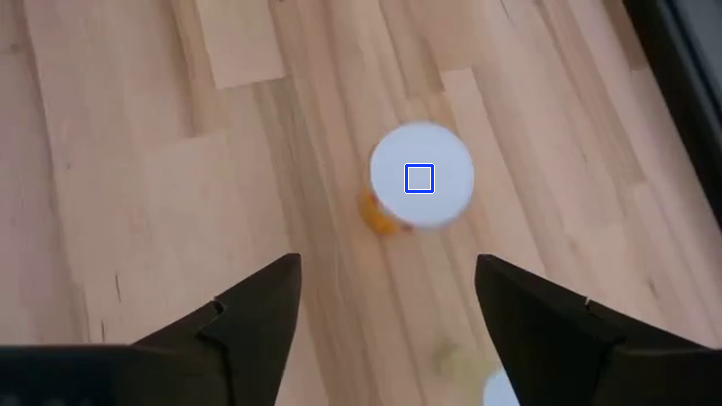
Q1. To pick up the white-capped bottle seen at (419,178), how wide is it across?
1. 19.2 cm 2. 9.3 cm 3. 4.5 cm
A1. 3

